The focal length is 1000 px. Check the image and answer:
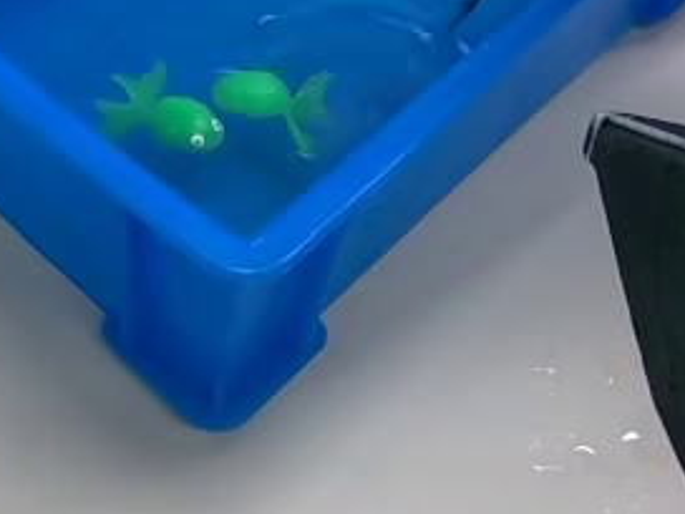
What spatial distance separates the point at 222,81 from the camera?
10.82 inches

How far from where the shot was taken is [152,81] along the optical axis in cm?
27.3

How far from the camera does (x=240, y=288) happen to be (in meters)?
0.187

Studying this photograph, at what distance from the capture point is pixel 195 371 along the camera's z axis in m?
0.223

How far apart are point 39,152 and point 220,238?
50mm

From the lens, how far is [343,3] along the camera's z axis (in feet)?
1.020

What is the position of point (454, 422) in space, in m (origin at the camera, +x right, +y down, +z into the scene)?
(0.026, 0.039, 0.245)

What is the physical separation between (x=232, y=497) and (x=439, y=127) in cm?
9.4

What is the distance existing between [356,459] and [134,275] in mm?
69

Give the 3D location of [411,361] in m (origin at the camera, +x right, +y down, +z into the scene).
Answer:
(0.016, 0.026, 0.252)

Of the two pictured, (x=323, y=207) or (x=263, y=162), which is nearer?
(x=323, y=207)

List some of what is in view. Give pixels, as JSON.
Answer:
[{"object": "net", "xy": [346, 28]}]

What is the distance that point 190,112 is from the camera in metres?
0.265

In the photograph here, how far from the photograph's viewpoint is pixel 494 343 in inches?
10.18

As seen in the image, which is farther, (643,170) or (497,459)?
(497,459)

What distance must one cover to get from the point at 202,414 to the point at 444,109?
9.0 cm

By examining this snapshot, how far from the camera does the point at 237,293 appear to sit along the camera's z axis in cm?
19.0
